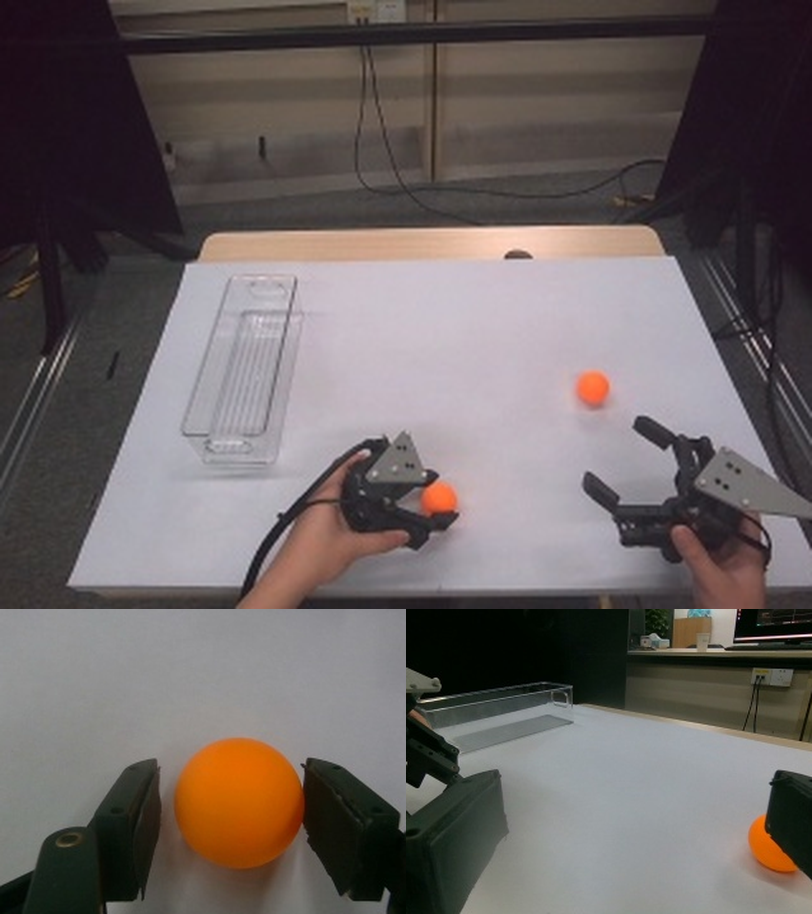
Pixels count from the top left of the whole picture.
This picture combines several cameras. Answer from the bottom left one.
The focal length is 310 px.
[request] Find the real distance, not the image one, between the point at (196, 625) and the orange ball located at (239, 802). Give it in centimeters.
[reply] Roughly 12.7 centimeters
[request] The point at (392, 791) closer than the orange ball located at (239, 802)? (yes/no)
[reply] No
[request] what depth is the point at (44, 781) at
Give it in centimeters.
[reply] Roughly 12.0 centimeters
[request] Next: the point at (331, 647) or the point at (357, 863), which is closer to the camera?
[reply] The point at (357, 863)
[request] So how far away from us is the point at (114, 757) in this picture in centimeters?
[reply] Roughly 12.8 centimeters
